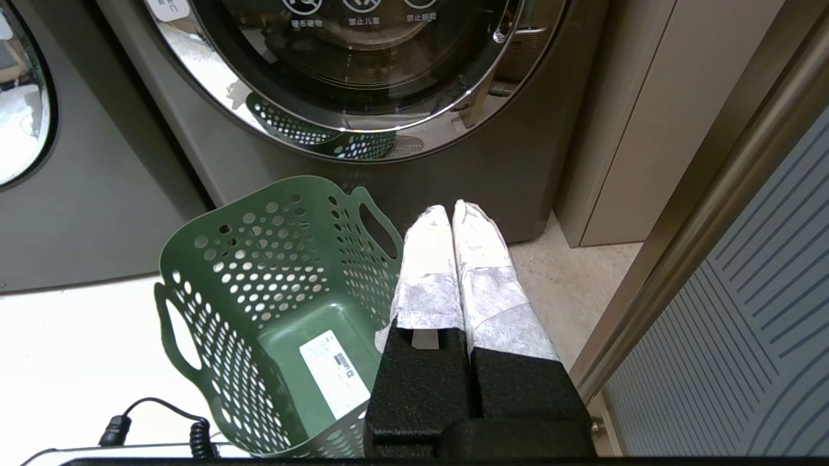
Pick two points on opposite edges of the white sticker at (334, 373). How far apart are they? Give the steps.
Physical size ≈ 6.7 cm
Endpoints: (317, 384), (351, 364)
Size in the image = √((351 − 317)² + (384 − 364)²) = 39 px
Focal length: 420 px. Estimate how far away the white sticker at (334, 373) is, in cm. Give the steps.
Depth = focal length × physical size / size in the image = 420 × 6.7 / 39 = 72.2 cm
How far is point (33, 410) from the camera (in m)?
0.73
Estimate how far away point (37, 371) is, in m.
0.78
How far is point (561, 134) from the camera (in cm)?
68.2
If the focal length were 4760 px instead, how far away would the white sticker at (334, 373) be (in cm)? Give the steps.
Depth = focal length × physical size / size in the image = 4760 × 6.7 / 39 = 817.7 cm
